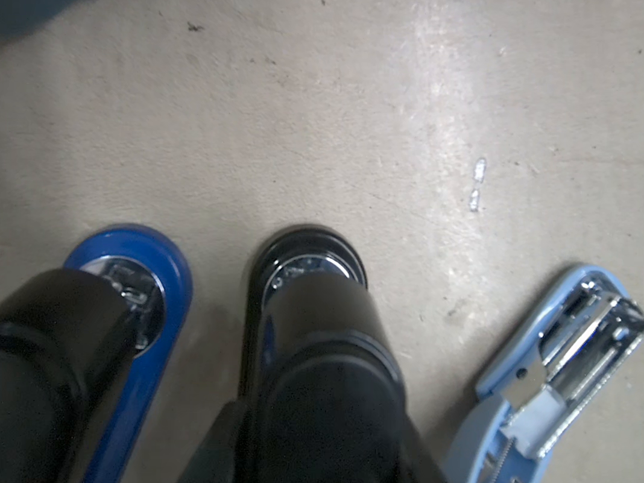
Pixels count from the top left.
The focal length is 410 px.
If the light-blue stapler located at [565, 367] must leave the photo by the nearest side, which way does it travel, left or right?
=> Right
A pointer held at the black stapler located at [306, 249] should indicate the blue stapler located at [170, 293]. Which way in the image does it aim horizontally, right or left?
=> Left
To have a horizontal scan of the image reach the light-blue stapler located at [565, 367] before the blue stapler located at [170, 293], should it begin at the right or left edge?
=> Right
Sliding a ruler held flat across the picture from its bottom edge upward, which of the black stapler located at [306, 249] or the light-blue stapler located at [565, 367] does the ruler reach first?
=> The light-blue stapler
